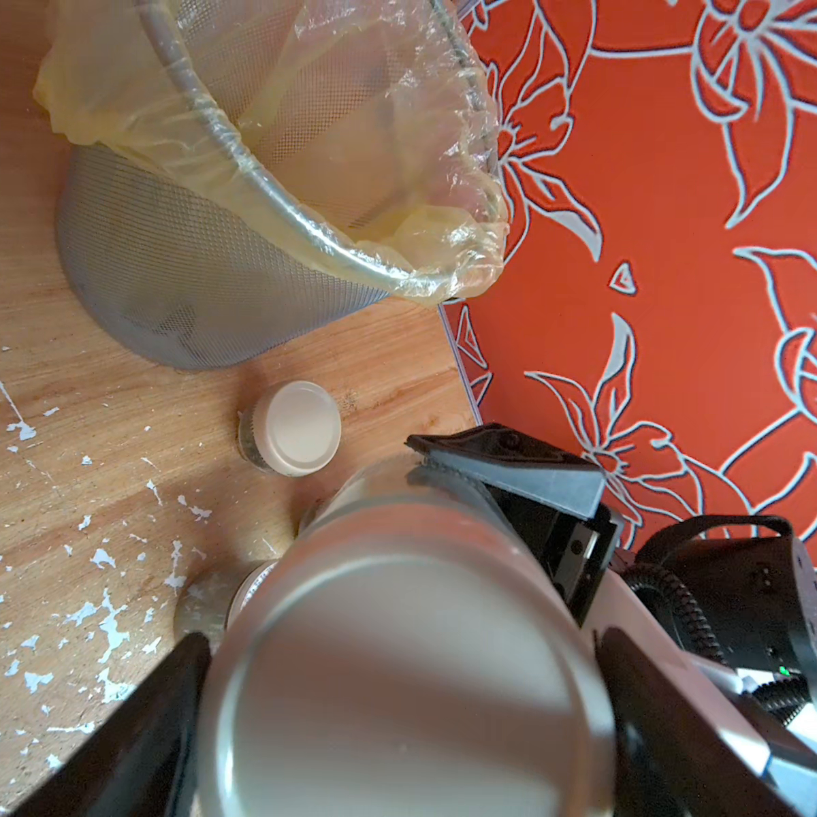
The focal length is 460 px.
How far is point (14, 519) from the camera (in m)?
0.327
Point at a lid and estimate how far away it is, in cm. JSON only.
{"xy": [295, 418], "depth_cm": 41.6}
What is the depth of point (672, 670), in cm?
16.7
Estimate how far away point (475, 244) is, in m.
0.302
